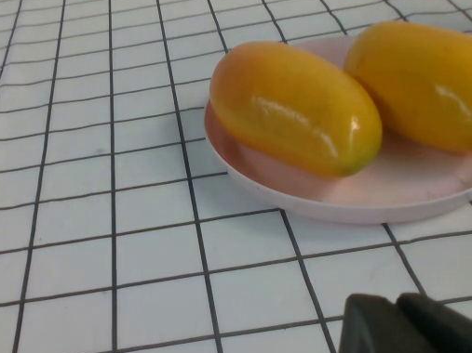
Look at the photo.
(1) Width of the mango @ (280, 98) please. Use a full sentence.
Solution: The width across the mango @ (280, 98) works out to 2.4 inches.
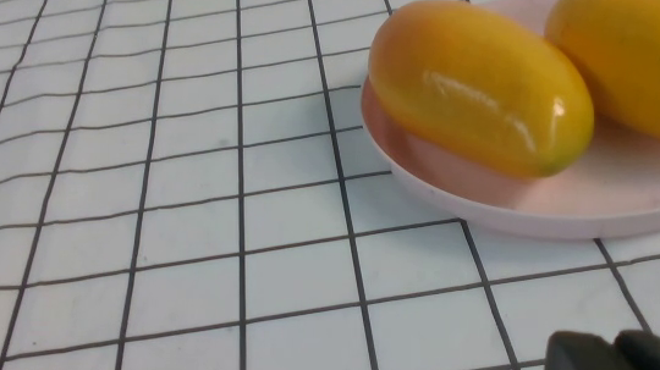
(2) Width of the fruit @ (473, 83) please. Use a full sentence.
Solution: The width across the fruit @ (473, 83) works out to 2.3 inches.
